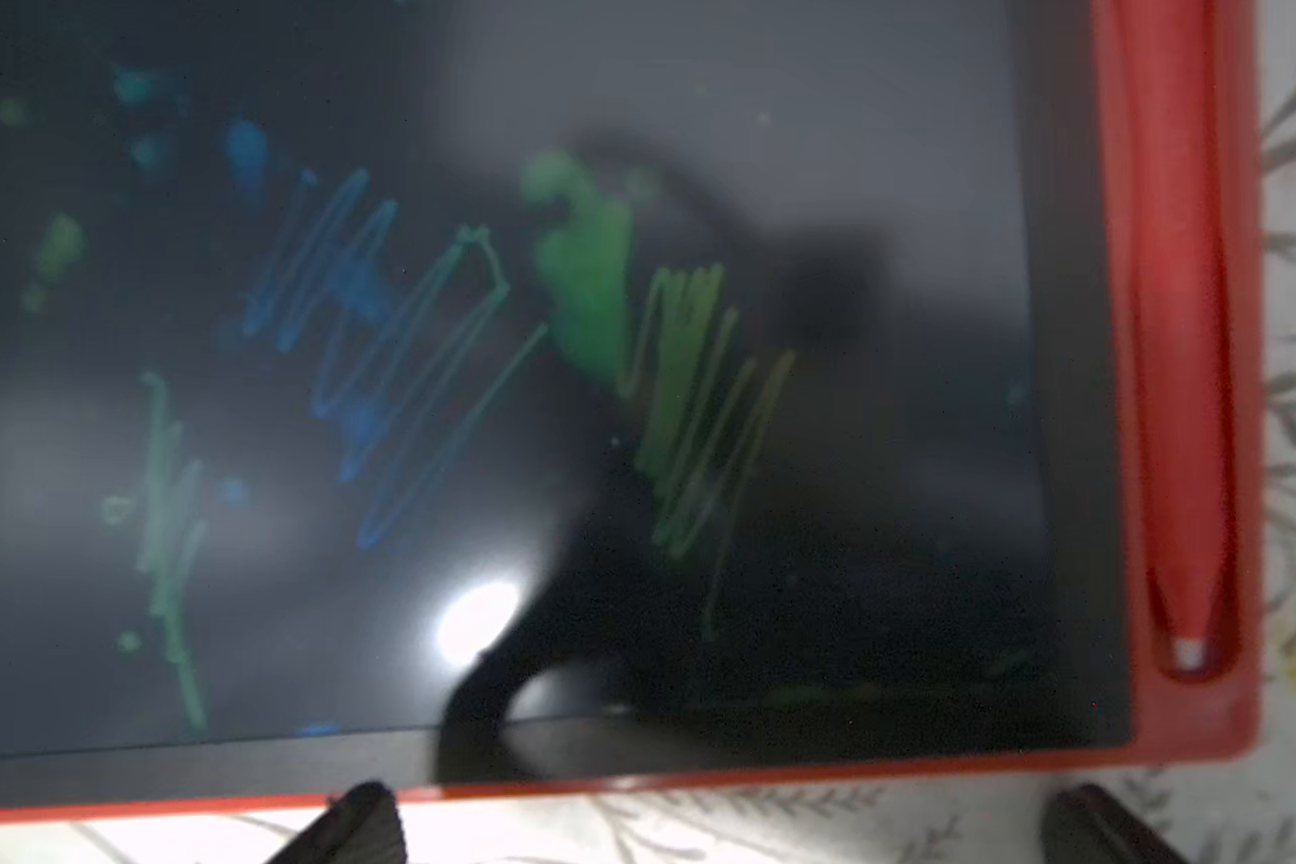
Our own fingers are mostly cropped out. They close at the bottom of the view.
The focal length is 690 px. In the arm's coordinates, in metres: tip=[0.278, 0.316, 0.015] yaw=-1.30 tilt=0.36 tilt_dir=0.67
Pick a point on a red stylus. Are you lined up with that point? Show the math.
Red stylus: pixel (1173, 260)
Where the gripper would land: (743, 802)
Error right in the image ≈ 0.051 m
Error up in the image ≈ 0.071 m
Image right, in the arm's axes = (cos(yaw), sin(yaw)) = (cos(-1.30), sin(-1.30)) = (0.267, -0.964)
Image up, in the arm's axes = (-sin(yaw), cos(yaw)) = (0.964, 0.267)
Move = error right × image right + error up × image up = 0.051 × (0.267, -0.964) + 0.071 × (0.964, 0.267) = (0.082, -0.030) m
Goal = tip + move = (0.278, 0.316) + (0.082, -0.030) = (0.360, 0.286) m
Length of the move = √(0.082² + (-0.030)²) = 0.087 m
Lined up (within 0.02 m)? 0.087 ≥ 0.02, so no
